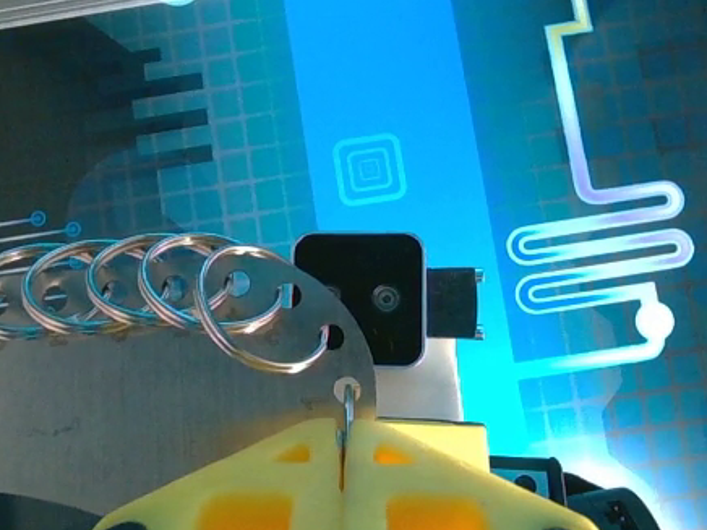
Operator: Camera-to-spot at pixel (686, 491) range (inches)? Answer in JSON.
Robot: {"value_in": 27.2}
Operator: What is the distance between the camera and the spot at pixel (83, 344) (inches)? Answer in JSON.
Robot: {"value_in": 5.2}
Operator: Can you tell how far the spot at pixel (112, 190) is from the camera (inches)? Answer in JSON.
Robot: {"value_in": 27.9}
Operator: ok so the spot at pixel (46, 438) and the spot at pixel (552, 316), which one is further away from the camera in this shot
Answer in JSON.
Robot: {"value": "spot at pixel (552, 316)"}
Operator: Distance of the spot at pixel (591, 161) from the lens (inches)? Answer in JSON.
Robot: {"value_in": 27.5}
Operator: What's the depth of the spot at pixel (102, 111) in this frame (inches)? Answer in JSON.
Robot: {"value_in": 28.0}
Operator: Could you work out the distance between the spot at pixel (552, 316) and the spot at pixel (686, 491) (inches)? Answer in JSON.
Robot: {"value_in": 9.1}
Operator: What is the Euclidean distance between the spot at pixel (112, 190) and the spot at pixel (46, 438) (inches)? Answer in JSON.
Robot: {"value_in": 24.6}
